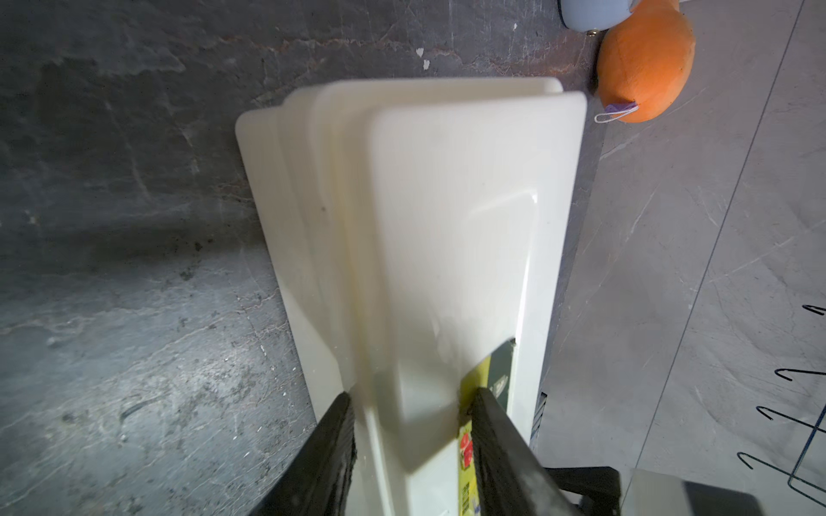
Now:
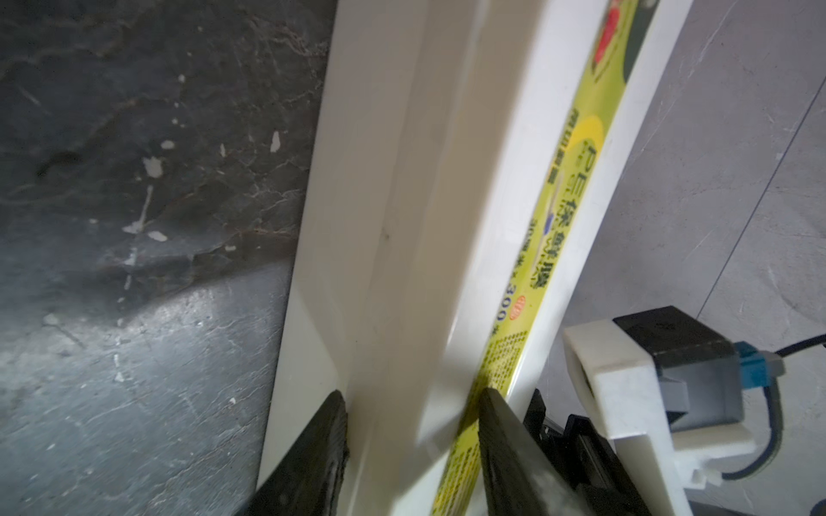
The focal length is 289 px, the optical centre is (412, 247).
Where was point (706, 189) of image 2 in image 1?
[645, 320]
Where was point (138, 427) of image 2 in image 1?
out of view
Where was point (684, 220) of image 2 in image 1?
[633, 341]
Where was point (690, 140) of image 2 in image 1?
[630, 284]
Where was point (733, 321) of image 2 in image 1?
[679, 426]
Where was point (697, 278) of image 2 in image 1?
[649, 388]
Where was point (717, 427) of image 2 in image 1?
out of view
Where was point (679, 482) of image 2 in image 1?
out of view
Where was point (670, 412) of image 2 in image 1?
out of view
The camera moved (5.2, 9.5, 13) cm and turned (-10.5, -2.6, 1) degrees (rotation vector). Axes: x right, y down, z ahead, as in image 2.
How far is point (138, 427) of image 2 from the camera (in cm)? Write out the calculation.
In image 1: out of view, so can't triangulate
Depth by eye ≈ 10.2 cm
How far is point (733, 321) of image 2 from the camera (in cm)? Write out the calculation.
In image 1: (679, 426)
Lens distortion: small, but non-square pixels can throw off triangulation
Depth by eye ≈ 40.0 cm
